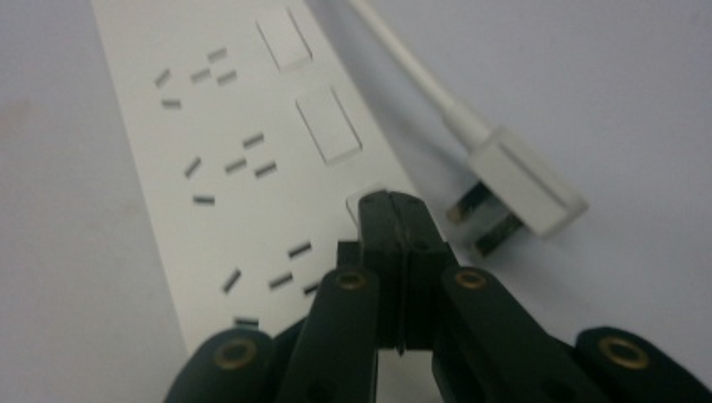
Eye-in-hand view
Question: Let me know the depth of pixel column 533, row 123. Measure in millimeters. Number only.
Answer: 148

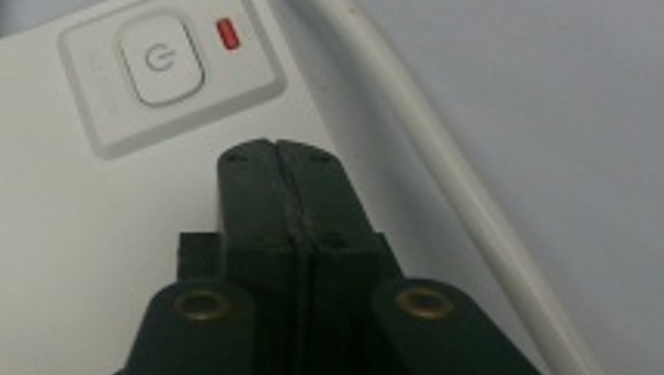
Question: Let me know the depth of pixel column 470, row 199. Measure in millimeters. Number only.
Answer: 130

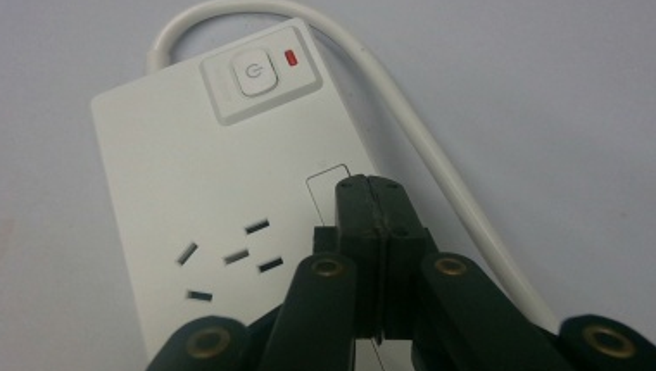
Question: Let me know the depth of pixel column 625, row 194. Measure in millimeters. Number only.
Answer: 133

